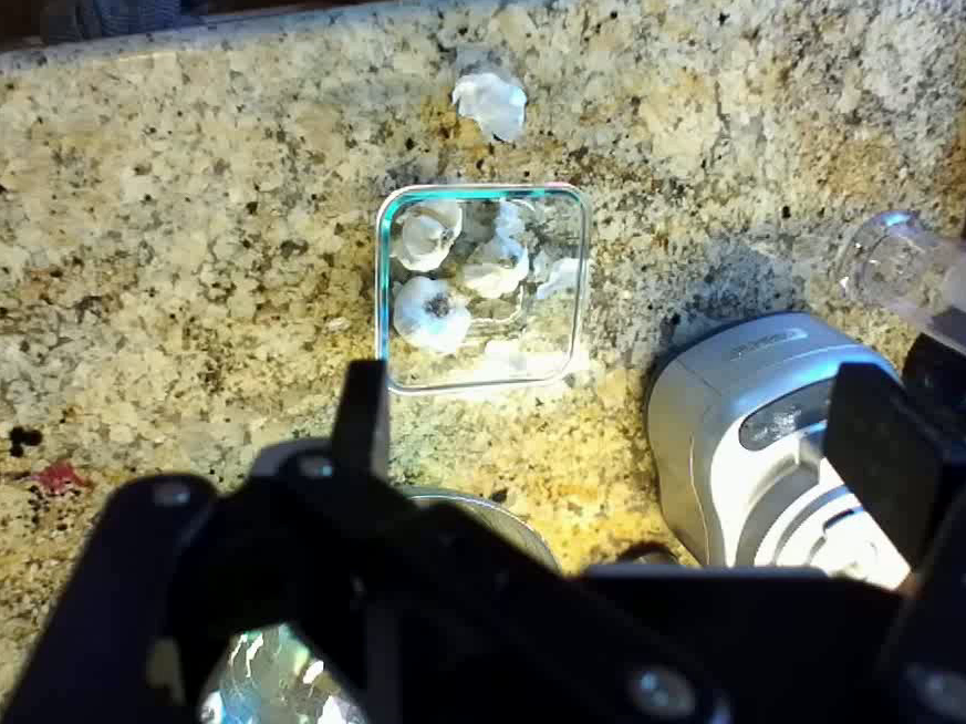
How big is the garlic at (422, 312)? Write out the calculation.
Actual span ≈ 6.1 cm
Endpoints: (394, 305), (469, 324)
Apparent span = √((469 − 394)² + (324 − 305)²) = 77 px
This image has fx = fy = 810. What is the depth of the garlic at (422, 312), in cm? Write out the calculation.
Distance from the camera = focal length × actual span / apparent span = 810 × 6.1 / 77 = 64.2 cm
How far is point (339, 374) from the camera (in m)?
0.676
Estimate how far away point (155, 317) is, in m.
0.617
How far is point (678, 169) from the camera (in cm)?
68.6
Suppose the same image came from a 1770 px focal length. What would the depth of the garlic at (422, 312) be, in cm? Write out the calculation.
Distance from the camera = focal length × actual span / apparent span = 1770 × 6.1 / 77 = 140.2 cm
